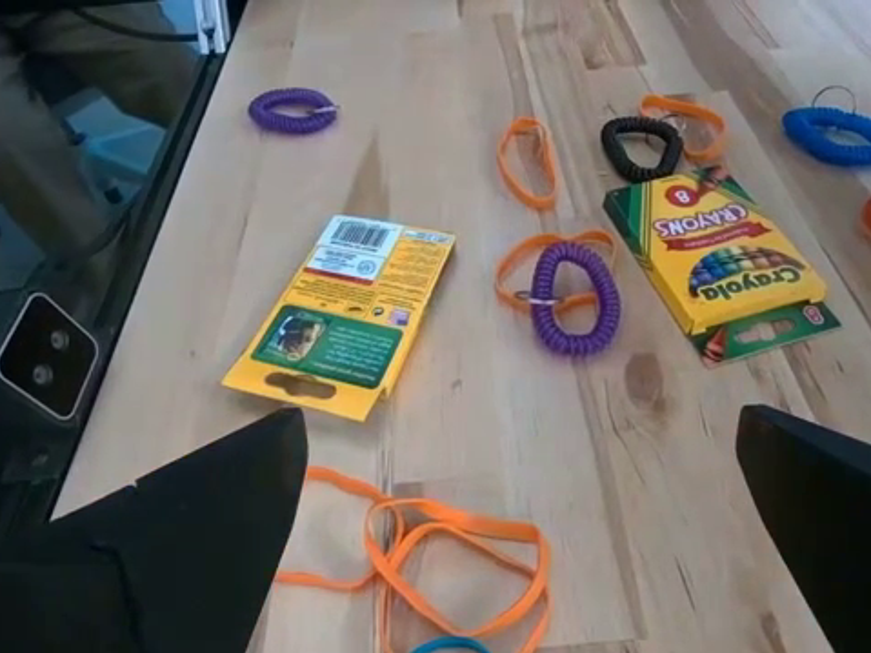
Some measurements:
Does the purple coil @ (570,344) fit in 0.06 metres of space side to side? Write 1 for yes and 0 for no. 1
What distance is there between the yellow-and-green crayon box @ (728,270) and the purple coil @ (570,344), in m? Approx. 0.088 metres.
